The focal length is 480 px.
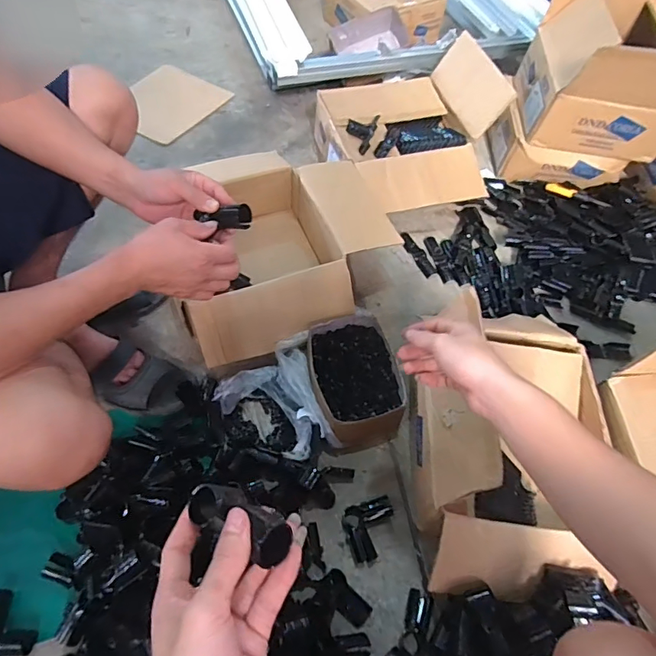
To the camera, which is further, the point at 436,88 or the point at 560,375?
the point at 436,88

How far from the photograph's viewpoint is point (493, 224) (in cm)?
115.6

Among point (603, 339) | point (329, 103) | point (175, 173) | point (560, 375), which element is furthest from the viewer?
point (329, 103)

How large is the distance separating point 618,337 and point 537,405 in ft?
2.32

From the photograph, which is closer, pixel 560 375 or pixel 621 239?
pixel 560 375

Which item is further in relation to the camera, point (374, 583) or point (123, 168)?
point (374, 583)

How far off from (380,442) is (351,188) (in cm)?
53.0

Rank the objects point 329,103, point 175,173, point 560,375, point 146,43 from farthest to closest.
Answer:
point 146,43 → point 329,103 → point 560,375 → point 175,173

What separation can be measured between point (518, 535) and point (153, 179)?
27.85 inches

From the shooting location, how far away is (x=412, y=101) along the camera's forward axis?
1214mm

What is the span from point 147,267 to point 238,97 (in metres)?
1.00

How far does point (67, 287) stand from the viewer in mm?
513

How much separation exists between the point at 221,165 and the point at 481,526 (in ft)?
2.67

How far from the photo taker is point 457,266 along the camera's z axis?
106.5 centimetres

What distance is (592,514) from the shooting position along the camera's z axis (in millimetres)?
393

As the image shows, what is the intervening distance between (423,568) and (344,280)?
502 millimetres

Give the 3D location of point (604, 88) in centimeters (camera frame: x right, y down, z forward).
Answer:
(56.9, -49.5, 98.9)

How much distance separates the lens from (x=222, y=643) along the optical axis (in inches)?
10.45

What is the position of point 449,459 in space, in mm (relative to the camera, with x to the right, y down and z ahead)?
(172, 186, 686)

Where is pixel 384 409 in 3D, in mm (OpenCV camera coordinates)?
(99, 142, 839)

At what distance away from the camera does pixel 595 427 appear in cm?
78.2

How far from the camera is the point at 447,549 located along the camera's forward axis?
683 millimetres

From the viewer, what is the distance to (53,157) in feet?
2.06
